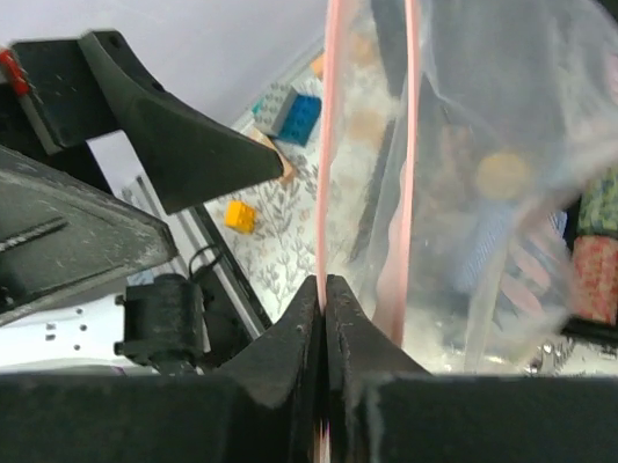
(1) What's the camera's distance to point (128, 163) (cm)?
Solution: The depth is 75.1cm.
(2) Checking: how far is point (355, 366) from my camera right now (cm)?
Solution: About 8.0cm.
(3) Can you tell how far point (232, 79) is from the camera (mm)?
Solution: The camera is 722mm from point (232, 79).
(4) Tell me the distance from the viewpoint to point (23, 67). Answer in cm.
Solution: The depth is 21.9cm.
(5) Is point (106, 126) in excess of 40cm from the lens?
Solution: no
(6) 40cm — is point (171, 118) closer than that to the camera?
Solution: yes
